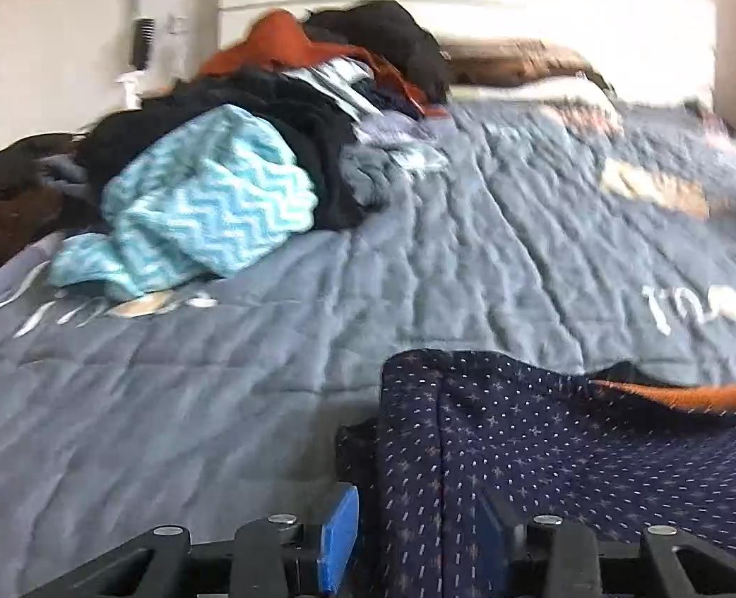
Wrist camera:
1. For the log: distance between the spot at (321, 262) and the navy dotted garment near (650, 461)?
32.4 centimetres.
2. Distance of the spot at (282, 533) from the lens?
9.2 centimetres.
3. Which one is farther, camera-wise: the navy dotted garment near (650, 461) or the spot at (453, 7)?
The spot at (453, 7).
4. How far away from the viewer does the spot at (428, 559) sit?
18.4 centimetres.
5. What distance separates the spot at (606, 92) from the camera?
146.4 centimetres.
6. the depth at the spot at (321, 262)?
47.3 centimetres.
